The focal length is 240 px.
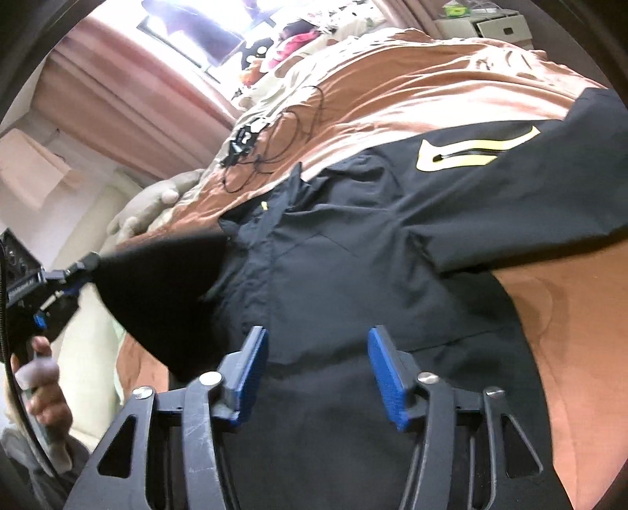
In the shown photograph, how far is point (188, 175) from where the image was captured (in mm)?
1120

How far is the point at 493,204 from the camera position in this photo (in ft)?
0.487

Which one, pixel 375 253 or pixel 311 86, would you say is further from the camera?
pixel 311 86

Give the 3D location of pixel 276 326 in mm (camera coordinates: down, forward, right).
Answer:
(70, 288, -51)

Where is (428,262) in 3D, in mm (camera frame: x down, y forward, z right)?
(-6, 195, 96)

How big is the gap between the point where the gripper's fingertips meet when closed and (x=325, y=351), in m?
0.101

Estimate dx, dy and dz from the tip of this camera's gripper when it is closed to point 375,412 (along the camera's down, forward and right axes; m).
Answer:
(0.073, 0.029, 0.043)

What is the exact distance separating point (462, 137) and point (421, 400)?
0.986 ft

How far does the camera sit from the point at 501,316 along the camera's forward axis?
0.437ft

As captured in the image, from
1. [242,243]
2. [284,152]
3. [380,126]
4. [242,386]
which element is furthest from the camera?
[284,152]

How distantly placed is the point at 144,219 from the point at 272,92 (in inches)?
33.93

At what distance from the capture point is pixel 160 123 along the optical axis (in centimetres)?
106.3

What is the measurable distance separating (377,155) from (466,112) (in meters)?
0.162

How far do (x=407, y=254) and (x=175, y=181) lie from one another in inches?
49.96

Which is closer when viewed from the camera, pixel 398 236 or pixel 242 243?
pixel 398 236

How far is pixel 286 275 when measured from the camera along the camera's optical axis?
32.8cm

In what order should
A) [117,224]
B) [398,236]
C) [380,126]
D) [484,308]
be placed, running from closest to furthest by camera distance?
[484,308] < [398,236] < [380,126] < [117,224]

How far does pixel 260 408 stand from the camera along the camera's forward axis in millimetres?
236

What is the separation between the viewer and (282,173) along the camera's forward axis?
21.69 inches

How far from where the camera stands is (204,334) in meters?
0.393

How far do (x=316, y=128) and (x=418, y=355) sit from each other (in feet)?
1.821

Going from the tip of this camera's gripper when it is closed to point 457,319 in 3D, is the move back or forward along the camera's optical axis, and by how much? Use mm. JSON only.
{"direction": "forward", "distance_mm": 27}

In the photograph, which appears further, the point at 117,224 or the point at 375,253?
the point at 117,224

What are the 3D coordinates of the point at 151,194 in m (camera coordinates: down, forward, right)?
(-0.373, 0.954, -0.830)

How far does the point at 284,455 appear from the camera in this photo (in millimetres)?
184

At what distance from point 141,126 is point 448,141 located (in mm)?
1688

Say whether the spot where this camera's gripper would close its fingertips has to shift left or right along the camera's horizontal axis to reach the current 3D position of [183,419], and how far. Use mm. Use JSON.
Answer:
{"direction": "left", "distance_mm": 40}
